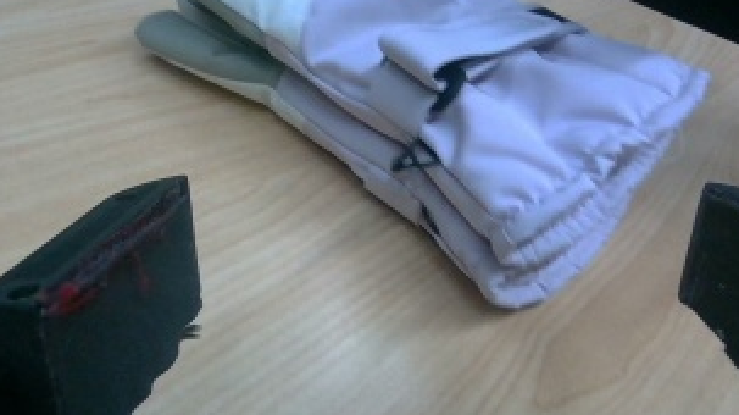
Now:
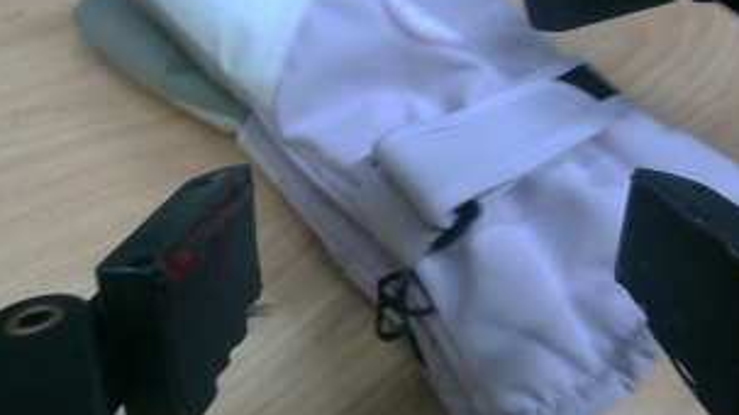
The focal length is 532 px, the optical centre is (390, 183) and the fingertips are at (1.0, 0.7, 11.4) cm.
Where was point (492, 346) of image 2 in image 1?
[485, 169]
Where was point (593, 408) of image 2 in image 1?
[568, 197]
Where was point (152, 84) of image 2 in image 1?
[199, 70]
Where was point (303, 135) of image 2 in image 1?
[325, 60]
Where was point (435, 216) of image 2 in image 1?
[428, 74]
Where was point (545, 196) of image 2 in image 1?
[519, 75]
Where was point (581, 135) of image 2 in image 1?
[543, 32]
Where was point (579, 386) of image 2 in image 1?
[557, 187]
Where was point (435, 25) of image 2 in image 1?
out of view
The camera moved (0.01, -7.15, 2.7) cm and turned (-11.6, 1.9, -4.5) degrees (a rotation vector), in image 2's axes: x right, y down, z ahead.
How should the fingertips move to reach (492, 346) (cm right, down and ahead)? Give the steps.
Same point in image 1: (485, 169)
Lens distortion: small
Without the rotation = (485, 169) rotated by (11.6, -1.9, 4.5) degrees = (474, 67)
Parallax in y = 67 - 346 = -279 px
Pixels from centre = 67 - 183 = -116 px
Depth = (focal length · move down - pixels from centre · move ahead) / parallax = (532 · (-7.15) - (-116) · 2.7) / (-279) = (-3803.8 - (-313.2)) / (-279) = -3490.6 / (-279) = 12.5 cm
Right of the camera = (x - centre x) · depth / focal length = (492 - 390) · 12.5 / 532 = 2.4 cm
Down from the camera = (y - centre y) · depth / focal length = (346 - 183) · 12.5 / 532 = 3.8 cm
Offset = (right, down, depth) - fingertips = (2.4, 3.8, 12.5) - (1.0, 0.7, 11.4) = (1.4, 3.1, 1.1) cm
Would closing now pinch that exact spot? no
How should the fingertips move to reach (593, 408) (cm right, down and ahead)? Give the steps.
Same point in image 1: (568, 197)
Lens distortion: small
Without the rotation = (568, 197) rotated by (11.6, -1.9, 4.5) degrees = (553, 102)
Parallax in y = 102 - 408 = -306 px
Pixels from centre = 102 - 183 = -81 px
Depth = (focal length · move down - pixels from centre · move ahead) / parallax = (532 · (-7.15) - (-81) · 2.7) / (-306) = (-3803.8 - (-218.7)) / (-306) = -3585.1 / (-306) = 11.7 cm
Right of the camera = (x - centre x) · depth / focal length = (593 - 390) · 11.7 / 532 = 4.5 cm
Down from the camera = (y - centre y) · depth / focal length = (408 - 183) · 11.7 / 532 = 4.9 cm
Offset = (right, down, depth) - fingertips = (4.5, 4.9, 11.7) - (1.0, 0.7, 11.4) = (3.5, 4.2, 0.3) cm
Would closing now pinch that exact spot? no
